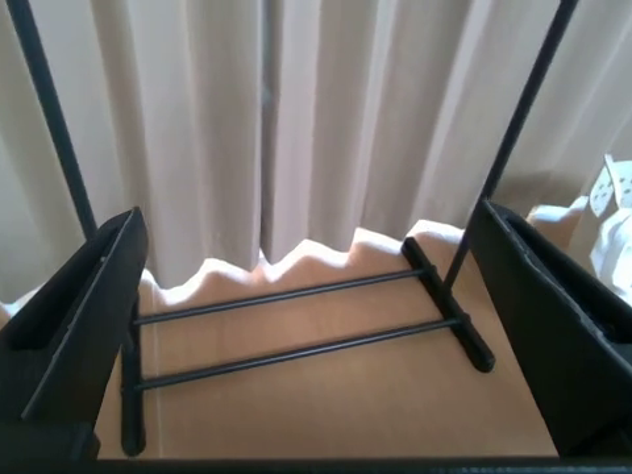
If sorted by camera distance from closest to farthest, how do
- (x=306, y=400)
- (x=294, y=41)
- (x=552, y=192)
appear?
(x=294, y=41) → (x=306, y=400) → (x=552, y=192)

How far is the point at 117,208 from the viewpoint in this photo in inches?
35.84

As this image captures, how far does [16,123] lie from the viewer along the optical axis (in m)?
0.722

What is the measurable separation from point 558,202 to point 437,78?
0.730 m

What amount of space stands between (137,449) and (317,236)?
659 mm

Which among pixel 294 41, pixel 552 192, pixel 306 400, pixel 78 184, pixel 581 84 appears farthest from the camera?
pixel 552 192

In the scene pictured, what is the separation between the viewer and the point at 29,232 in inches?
35.35

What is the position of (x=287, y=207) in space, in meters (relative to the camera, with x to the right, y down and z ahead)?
(-0.070, -0.070, 1.035)

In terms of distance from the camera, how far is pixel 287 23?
72.7 centimetres

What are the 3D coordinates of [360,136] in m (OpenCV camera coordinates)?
(0.092, -0.215, 0.934)

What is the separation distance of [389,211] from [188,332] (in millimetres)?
611

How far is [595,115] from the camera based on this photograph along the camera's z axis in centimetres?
116.0

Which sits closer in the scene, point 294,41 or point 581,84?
point 294,41

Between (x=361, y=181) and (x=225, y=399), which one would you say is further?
(x=361, y=181)

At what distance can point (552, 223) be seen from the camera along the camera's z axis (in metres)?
1.415

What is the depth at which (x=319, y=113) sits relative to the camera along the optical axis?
3.056 feet

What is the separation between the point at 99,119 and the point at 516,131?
2.490 ft

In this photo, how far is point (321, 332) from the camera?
1025mm

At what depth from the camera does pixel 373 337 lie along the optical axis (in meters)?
1.013

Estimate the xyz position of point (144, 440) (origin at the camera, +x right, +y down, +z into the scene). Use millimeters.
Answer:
(-329, 390, 790)

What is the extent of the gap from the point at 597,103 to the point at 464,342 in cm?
68.8

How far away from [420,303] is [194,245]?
58.9 cm
